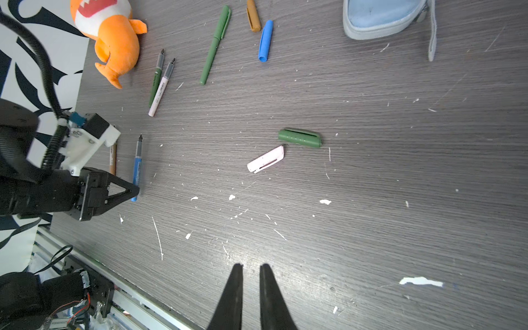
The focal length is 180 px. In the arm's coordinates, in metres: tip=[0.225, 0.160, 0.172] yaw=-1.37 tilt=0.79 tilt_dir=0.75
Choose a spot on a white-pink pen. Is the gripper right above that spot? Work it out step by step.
White-pink pen: at (164, 83)
Where the gripper would land: (309, 230)
Gap right in the picture: about -0.274 m
Gap up in the picture: about 0.264 m
Picture right, in the arm's axes = (cos(yaw), sin(yaw)) = (cos(-1.37), sin(-1.37)) = (0.199, -0.980)
Picture up, in the arm's axes = (-sin(yaw), cos(yaw)) = (0.980, 0.199)
Move = gap right * picture right + gap up * picture up = -0.274 * (0.199, -0.980) + 0.264 * (0.980, 0.199) = (0.204, 0.321) m
Goal = tip + move = (0.225, 0.160) + (0.204, 0.321) = (0.429, 0.481) m
Length of the move = sqrt(0.204^2 + 0.321^2) = 0.380 m
Lined up (within 0.02 m)? 0.380 >= 0.02, so no
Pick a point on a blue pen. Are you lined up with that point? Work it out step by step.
Blue pen: at (140, 140)
Where the gripper would land: (309, 230)
Gap right in the picture: about -0.331 m
Gap up in the picture: about 0.156 m
Picture right, in the arm's axes = (cos(yaw), sin(yaw)) = (cos(-1.37), sin(-1.37)) = (0.199, -0.980)
Picture up, in the arm's axes = (-sin(yaw), cos(yaw)) = (0.980, 0.199)
Move = gap right * picture right + gap up * picture up = -0.331 * (0.199, -0.980) + 0.156 * (0.980, 0.199) = (0.087, 0.355) m
Goal = tip + move = (0.225, 0.160) + (0.087, 0.355) = (0.312, 0.515) m
Length of the move = sqrt(0.087^2 + 0.355^2) = 0.366 m
Lined up (within 0.02 m)? 0.366 >= 0.02, so no
